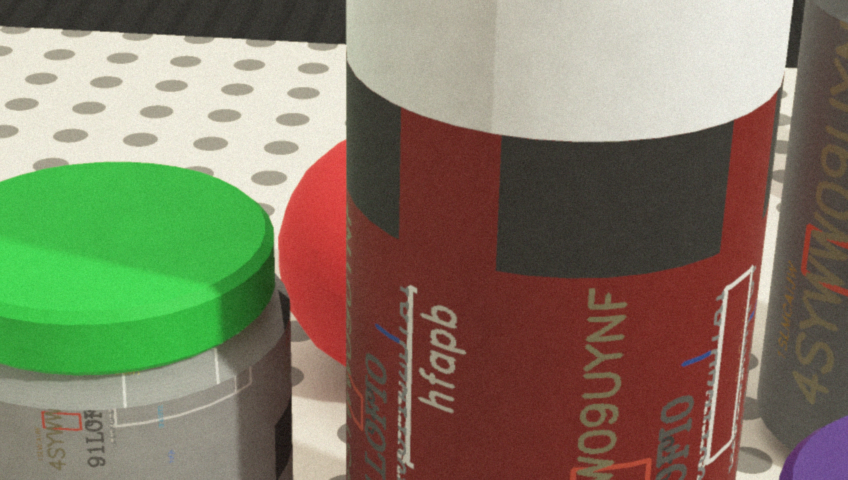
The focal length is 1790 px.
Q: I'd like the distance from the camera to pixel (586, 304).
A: ~339mm
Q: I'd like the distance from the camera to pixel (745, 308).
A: ~364mm
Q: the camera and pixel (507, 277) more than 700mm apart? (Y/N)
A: N
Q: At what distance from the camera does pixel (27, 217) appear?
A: ~392mm
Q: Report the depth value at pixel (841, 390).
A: ~483mm
